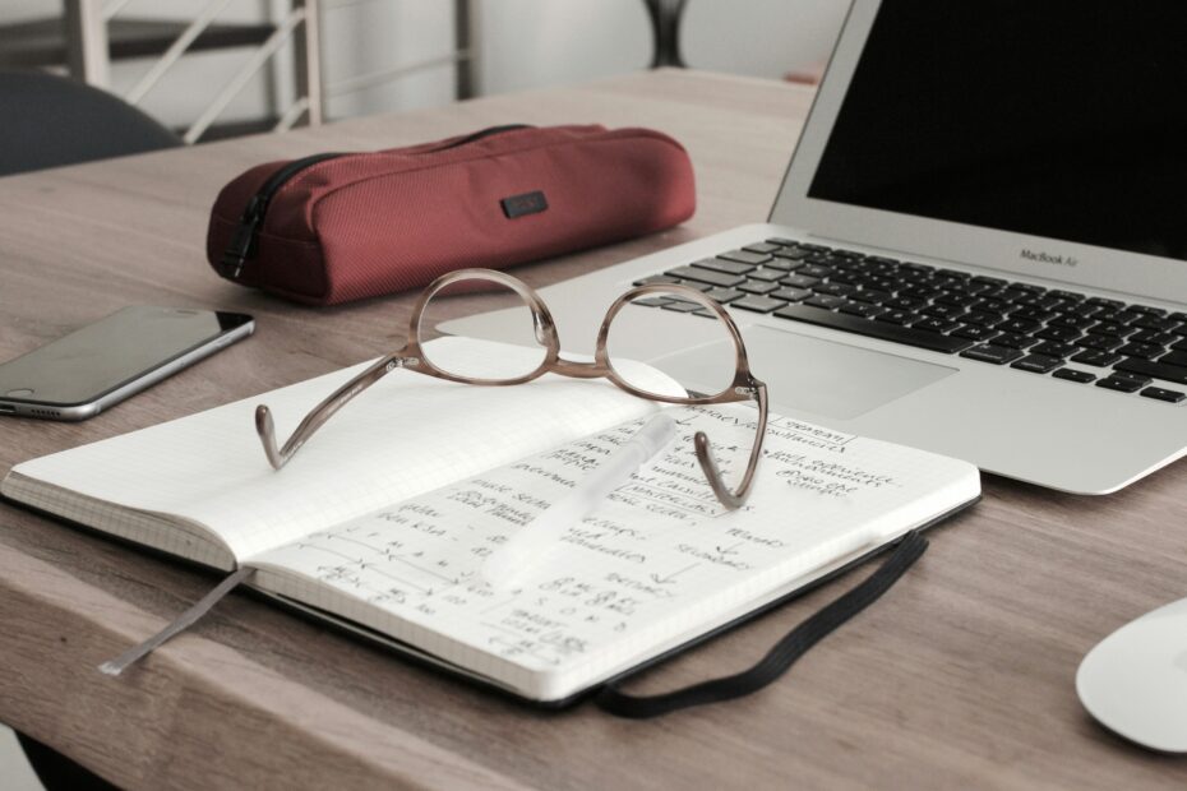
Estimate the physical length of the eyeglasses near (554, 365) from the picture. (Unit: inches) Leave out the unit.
6
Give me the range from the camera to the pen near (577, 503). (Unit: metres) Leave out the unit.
0.57
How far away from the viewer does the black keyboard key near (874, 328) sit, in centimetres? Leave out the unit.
74
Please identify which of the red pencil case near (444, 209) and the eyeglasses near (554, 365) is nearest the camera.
eyeglasses
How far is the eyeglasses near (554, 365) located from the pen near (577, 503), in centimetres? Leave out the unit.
10
